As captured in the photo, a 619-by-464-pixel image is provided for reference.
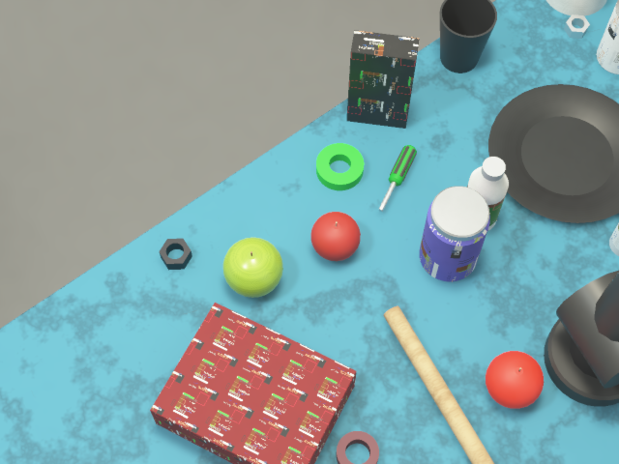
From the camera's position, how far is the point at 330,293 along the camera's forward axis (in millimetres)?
1459

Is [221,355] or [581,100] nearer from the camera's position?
[221,355]

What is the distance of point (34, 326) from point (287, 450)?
0.400 meters

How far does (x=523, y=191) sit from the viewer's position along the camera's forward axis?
4.975 feet

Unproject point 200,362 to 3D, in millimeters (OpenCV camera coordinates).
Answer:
(-139, 167, 1349)

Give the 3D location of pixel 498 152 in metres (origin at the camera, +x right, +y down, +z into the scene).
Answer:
(0.276, -0.117, 1.545)

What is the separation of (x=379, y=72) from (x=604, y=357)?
490 millimetres

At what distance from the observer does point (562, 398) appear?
4.568ft

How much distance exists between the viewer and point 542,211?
150.0 centimetres

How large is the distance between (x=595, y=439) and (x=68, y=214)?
151.6cm

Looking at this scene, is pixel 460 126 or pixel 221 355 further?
pixel 460 126

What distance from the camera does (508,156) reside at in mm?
1544

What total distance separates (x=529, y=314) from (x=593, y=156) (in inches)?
10.81

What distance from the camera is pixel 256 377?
52.76 inches

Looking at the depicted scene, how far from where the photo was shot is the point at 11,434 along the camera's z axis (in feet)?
4.495

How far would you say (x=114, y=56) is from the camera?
271.6 cm

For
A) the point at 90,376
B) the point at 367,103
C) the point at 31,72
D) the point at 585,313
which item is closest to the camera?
the point at 585,313
